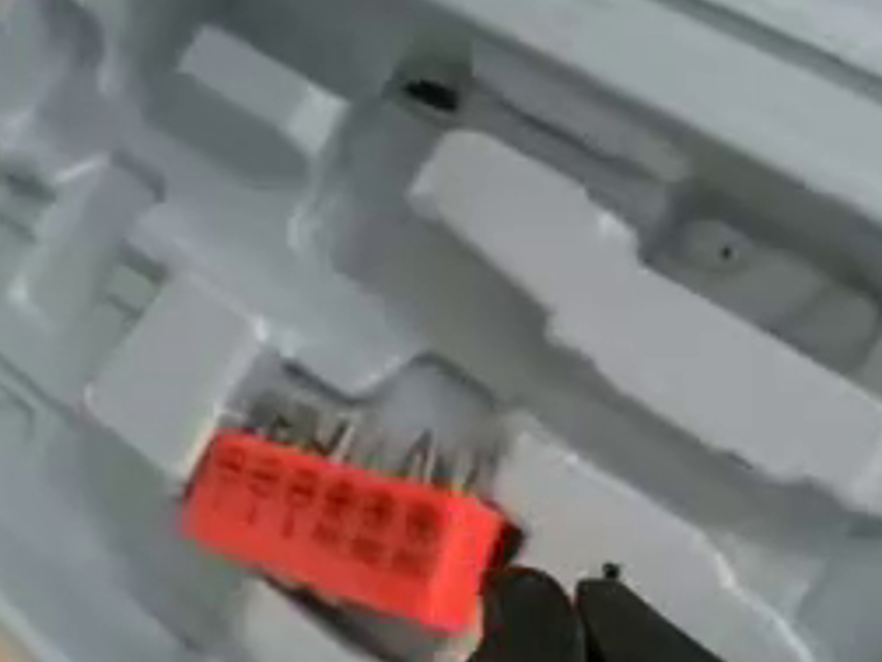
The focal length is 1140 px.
the red bit holder grip opening (millimetres): 18
camera-to-red bit holder distance (millimetres): 159
